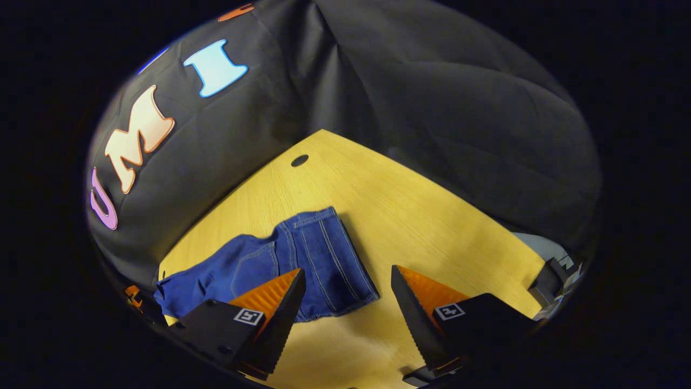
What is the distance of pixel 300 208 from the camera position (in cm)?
35.3

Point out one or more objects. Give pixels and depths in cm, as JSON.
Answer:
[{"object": "table", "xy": [420, 216], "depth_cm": 24.2}, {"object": "jeans", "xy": [302, 259], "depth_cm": 23.2}]

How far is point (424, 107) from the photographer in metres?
0.39

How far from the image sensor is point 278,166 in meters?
0.53

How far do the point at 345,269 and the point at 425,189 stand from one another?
0.629ft

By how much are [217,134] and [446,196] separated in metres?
0.66

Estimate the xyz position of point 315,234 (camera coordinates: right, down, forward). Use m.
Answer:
(-0.046, 0.061, 0.254)

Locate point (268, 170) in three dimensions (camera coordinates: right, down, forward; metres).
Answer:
(-0.261, -0.107, 0.537)

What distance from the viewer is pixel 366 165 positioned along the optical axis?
371 mm

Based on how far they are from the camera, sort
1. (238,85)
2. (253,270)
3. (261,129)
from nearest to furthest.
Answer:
(253,270), (238,85), (261,129)

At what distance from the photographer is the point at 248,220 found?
0.40m

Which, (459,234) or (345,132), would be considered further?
(345,132)

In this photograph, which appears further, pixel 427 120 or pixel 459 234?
pixel 427 120

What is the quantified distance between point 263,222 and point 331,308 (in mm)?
280

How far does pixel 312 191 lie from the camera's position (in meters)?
0.38

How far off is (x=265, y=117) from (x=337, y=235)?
0.52 m

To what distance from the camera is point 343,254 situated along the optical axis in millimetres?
220

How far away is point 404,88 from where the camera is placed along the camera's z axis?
0.39 metres
